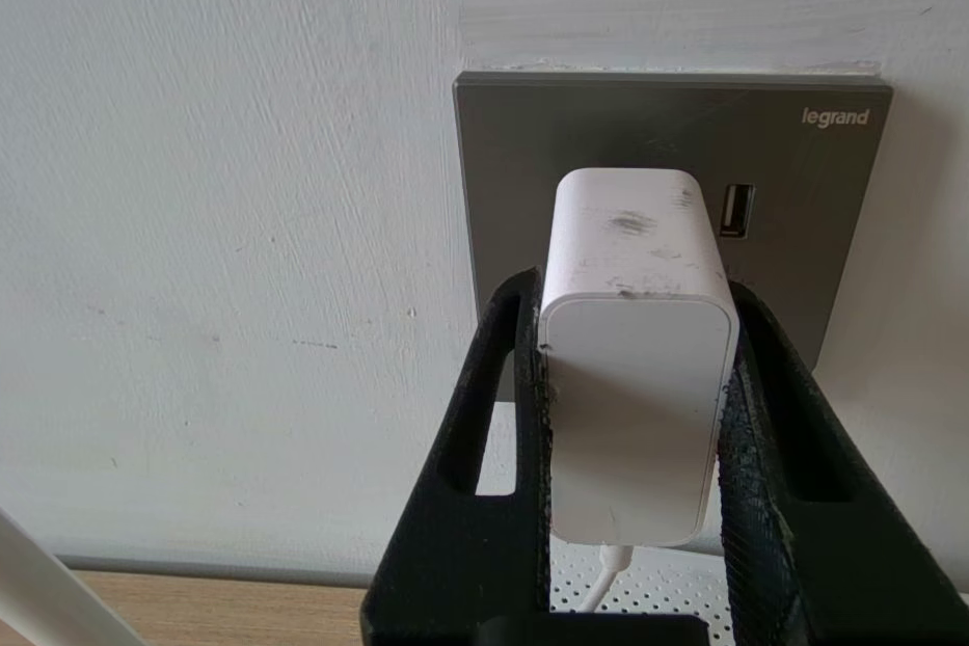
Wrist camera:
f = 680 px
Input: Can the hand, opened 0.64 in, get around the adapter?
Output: No.
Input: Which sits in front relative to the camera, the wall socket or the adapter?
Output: That would be the adapter.
